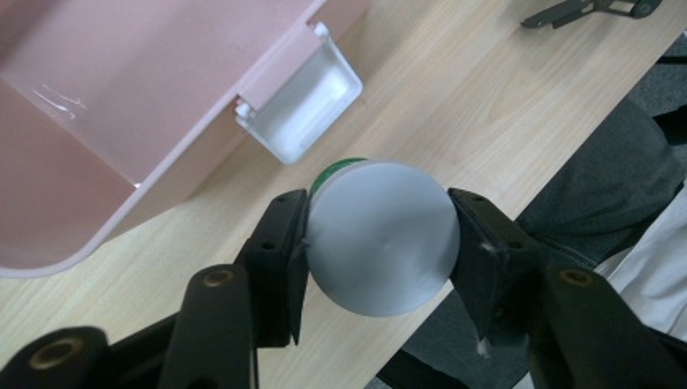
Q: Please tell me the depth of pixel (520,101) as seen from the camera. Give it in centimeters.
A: Depth: 26.8 centimeters.
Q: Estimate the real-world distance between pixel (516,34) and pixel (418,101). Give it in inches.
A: Estimated: 3.6 inches.
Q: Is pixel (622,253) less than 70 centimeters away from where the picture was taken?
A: Yes.
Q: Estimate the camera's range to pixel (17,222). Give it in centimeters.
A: The camera is 12.8 centimeters from pixel (17,222).
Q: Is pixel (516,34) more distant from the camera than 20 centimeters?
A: Yes.
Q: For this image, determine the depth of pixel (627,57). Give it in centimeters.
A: Pixel (627,57) sits about 27.9 centimeters away.
